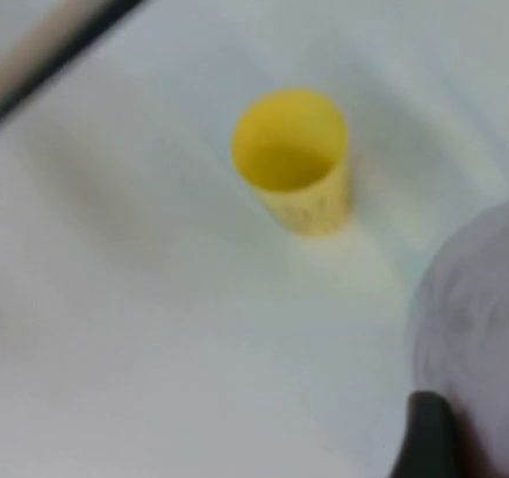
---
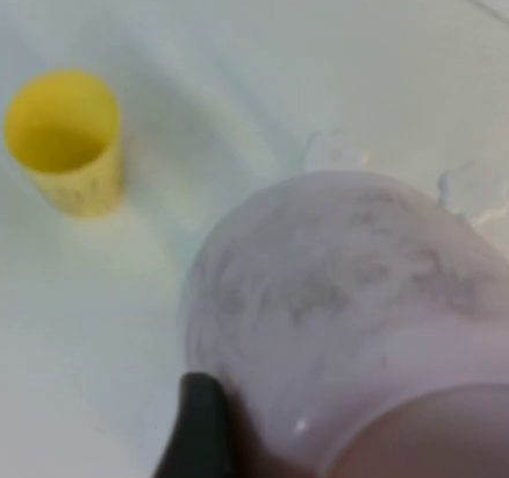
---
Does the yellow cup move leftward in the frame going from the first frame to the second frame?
yes
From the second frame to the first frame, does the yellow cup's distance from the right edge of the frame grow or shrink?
shrink
